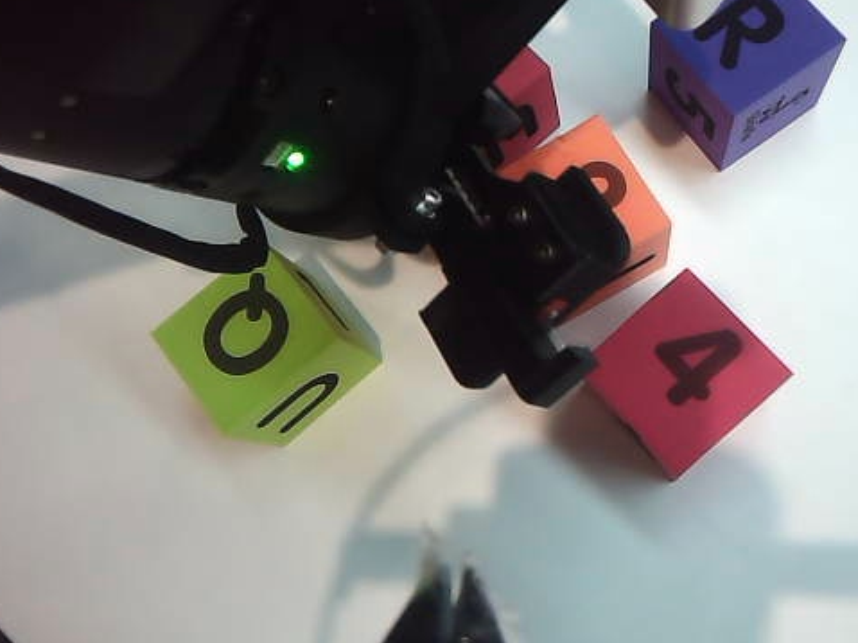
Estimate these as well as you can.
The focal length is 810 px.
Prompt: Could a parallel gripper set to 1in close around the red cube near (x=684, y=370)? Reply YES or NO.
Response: NO

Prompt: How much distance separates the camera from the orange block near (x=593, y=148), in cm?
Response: approx. 29.6cm

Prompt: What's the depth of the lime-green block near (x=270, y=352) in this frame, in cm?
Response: approx. 28.9cm

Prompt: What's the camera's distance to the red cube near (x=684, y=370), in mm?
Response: approx. 271mm

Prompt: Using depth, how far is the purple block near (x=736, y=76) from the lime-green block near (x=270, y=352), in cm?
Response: approx. 19.5cm

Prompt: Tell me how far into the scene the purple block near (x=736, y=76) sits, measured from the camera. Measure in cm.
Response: approx. 29.8cm

